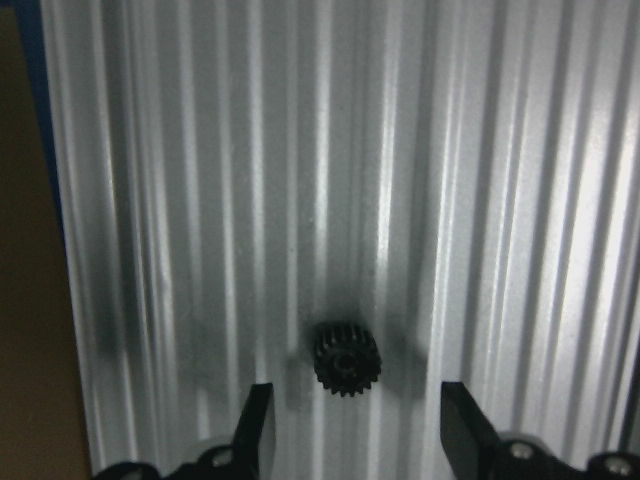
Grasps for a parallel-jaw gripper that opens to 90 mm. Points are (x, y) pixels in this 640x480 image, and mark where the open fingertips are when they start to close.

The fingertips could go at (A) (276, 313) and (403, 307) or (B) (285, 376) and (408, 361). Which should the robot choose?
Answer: B

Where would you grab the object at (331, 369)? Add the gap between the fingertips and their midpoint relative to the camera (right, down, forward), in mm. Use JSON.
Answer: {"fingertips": [[281, 368], [410, 346]], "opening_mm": 44, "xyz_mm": [8, 39, 155]}

